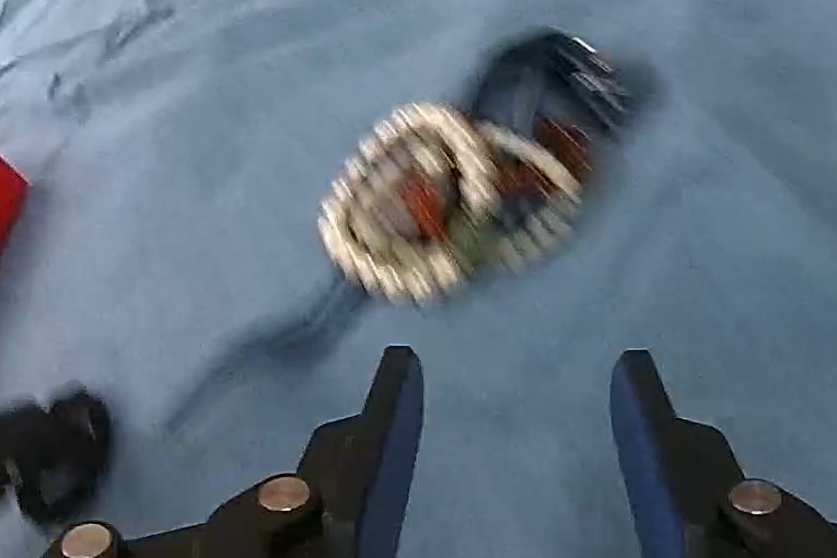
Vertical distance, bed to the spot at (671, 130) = 0 mm.
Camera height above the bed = 158 mm.
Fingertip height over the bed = 38 mm.
